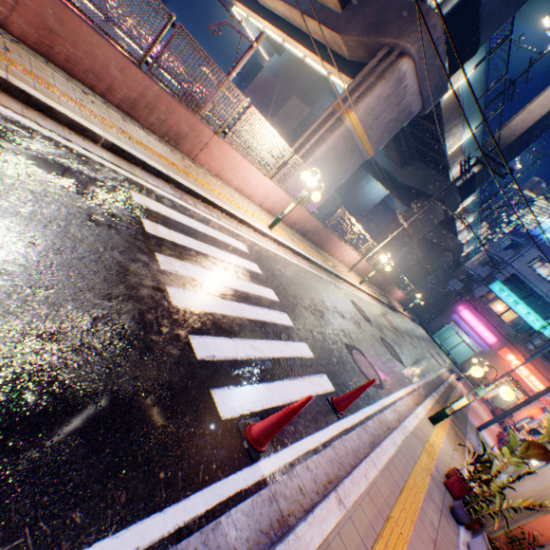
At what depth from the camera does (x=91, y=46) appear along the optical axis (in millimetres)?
5853

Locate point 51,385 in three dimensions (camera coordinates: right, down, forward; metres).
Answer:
(-1.61, 0.80, 2.19)

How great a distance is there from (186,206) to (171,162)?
140cm

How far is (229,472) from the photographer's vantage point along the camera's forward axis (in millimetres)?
2791

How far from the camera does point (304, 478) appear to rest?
11.4 ft

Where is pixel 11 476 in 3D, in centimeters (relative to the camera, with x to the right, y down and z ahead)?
(-149, 114, 172)

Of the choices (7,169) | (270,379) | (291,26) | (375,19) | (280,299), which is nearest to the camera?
(7,169)

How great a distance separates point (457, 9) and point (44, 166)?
1475 centimetres

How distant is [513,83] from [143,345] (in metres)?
25.1

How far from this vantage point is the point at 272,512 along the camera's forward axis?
9.27ft

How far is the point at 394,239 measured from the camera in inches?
963

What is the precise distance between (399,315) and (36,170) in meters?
27.2

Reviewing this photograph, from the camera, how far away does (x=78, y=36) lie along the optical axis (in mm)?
5657

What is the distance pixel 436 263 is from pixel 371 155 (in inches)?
979

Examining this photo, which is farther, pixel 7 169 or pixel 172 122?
pixel 172 122

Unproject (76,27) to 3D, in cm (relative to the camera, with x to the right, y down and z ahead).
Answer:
(-366, -455, 556)

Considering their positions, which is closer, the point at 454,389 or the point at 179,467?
the point at 179,467

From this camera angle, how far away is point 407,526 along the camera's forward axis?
3.97m

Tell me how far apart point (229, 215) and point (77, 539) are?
721cm

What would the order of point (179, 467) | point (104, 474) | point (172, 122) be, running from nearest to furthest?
1. point (104, 474)
2. point (179, 467)
3. point (172, 122)

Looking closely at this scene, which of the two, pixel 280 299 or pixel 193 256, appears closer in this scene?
pixel 193 256

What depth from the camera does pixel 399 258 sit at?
6849 centimetres

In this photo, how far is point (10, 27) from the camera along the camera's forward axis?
517cm
